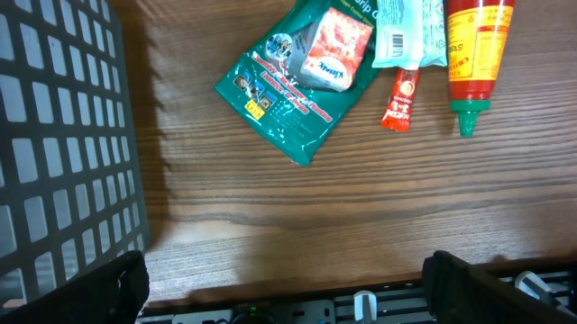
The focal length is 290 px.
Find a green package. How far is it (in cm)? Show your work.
Pixel: (295, 82)
Opposite edges: (269, 31), (358, 98)
Size in pixels = √((358 - 269)² + (98 - 31)²) = 111 px
Real size ≈ 12.5 cm
Distance = focal length · real size / size in pixels = 290 · 12.5 / 111 = 32.7 cm
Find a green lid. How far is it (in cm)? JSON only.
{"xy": [467, 108], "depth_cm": 32.3}
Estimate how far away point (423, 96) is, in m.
0.355
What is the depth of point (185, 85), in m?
0.352
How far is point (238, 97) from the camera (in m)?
0.325
